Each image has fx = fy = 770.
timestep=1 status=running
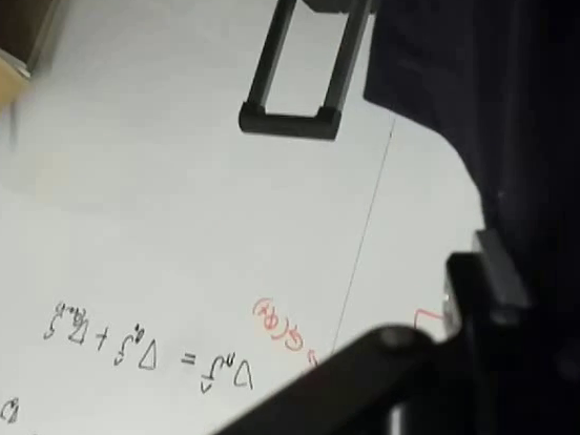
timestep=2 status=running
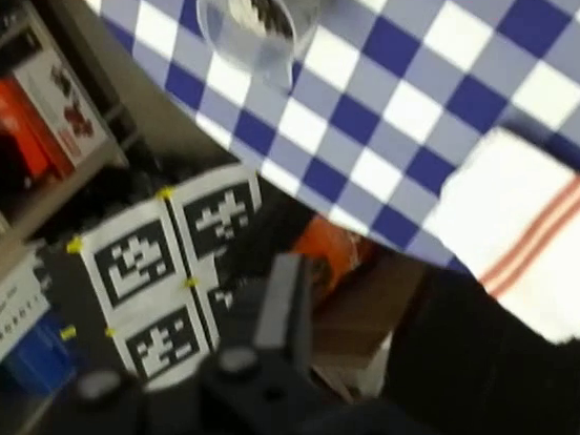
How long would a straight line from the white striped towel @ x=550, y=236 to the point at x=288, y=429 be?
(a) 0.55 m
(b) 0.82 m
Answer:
a
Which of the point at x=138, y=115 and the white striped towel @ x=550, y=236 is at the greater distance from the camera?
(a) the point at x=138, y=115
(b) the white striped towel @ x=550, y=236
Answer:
a
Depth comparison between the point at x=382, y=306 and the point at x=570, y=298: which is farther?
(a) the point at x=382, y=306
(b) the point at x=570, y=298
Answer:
a
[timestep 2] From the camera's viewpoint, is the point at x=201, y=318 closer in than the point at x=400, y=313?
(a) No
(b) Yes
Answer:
a
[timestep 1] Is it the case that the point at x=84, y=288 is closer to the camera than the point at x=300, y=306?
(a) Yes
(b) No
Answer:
b
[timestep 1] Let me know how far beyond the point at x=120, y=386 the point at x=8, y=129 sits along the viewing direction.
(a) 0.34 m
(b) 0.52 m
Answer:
a
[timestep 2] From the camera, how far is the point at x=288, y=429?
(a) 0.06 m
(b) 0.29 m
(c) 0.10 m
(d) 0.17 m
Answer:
c
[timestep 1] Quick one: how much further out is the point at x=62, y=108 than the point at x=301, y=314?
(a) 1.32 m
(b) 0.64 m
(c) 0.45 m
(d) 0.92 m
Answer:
c
